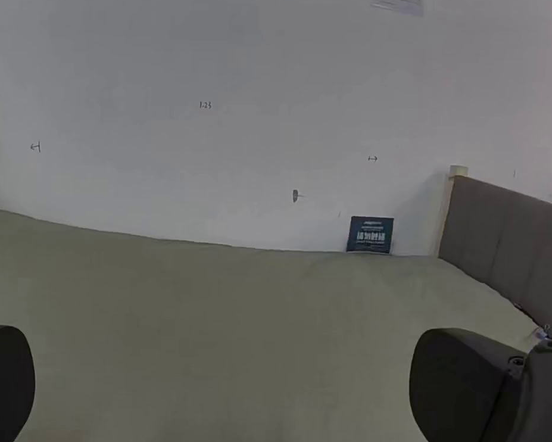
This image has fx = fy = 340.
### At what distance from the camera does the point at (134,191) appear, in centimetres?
110.4 centimetres

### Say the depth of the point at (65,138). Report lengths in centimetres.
101.7 centimetres

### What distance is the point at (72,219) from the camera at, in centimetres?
110.3 centimetres

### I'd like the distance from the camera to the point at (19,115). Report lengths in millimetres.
964 millimetres

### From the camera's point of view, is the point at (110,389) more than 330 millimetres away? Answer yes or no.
yes

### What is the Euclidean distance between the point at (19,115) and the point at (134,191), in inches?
21.7 inches

